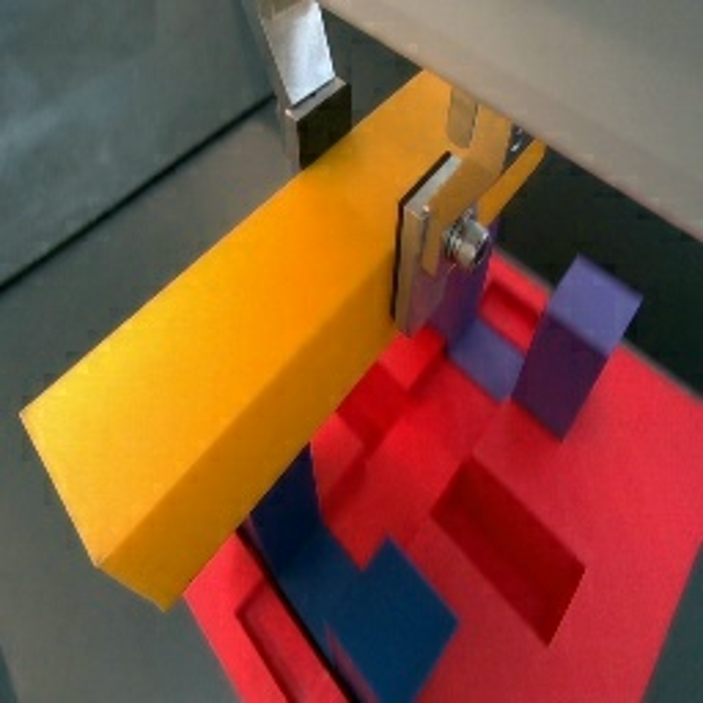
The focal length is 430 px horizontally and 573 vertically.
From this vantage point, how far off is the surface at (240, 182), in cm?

Roughly 40.4cm from the viewpoint.

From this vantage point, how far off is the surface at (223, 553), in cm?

Roughly 19.8cm from the viewpoint.

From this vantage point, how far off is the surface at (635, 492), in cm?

Roughly 20.0cm from the viewpoint.

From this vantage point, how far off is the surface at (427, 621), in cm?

Roughly 13.2cm from the viewpoint.

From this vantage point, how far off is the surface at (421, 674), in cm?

Roughly 12.6cm from the viewpoint.

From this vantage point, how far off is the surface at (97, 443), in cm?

Roughly 9.3cm from the viewpoint.

